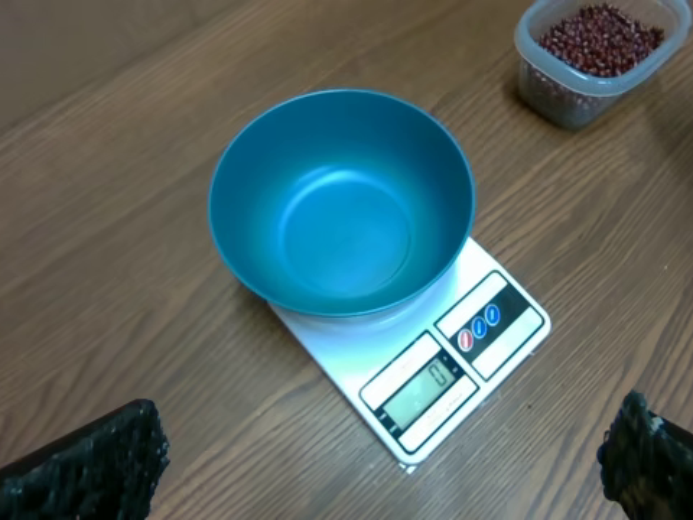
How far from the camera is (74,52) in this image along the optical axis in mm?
471

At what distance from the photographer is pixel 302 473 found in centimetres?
32.1

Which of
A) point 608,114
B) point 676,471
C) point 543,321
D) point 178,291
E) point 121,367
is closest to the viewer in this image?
point 676,471

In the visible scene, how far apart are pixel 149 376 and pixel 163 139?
225 millimetres

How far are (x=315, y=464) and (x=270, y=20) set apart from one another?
0.456 m

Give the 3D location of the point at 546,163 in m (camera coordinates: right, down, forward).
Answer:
(0.186, -0.089, 0.419)

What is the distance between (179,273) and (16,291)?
0.129 meters

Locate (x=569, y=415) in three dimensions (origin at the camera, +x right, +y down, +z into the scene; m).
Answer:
(0.161, 0.112, 0.322)

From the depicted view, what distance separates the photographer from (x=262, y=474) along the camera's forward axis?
12.72 inches

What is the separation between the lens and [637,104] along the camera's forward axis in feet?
1.455

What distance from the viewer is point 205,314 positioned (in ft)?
1.241

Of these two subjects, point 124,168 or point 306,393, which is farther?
point 124,168

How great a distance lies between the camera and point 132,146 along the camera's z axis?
459 mm

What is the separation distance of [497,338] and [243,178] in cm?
21.3

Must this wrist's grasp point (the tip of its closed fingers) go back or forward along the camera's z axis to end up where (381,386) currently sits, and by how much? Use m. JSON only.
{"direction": "forward", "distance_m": 0.228}

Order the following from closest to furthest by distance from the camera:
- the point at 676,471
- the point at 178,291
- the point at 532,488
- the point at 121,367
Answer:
the point at 676,471 < the point at 532,488 < the point at 121,367 < the point at 178,291

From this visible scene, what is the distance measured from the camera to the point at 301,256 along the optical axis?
35.1cm

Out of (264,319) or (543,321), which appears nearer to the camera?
(543,321)

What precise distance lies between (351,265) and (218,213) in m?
0.100

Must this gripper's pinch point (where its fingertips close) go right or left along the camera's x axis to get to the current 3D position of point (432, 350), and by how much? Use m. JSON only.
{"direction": "right", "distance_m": 0.053}

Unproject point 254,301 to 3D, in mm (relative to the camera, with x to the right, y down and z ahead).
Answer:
(-71, 33, 380)

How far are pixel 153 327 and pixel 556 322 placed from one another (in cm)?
31.3

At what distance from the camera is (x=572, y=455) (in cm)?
31.1

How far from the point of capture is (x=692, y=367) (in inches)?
12.95

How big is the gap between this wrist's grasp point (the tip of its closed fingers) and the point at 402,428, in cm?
23.4

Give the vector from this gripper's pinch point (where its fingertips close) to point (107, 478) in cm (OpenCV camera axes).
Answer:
(-4.9, 0.3, -1.2)

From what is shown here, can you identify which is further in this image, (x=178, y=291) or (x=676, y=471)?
(x=178, y=291)
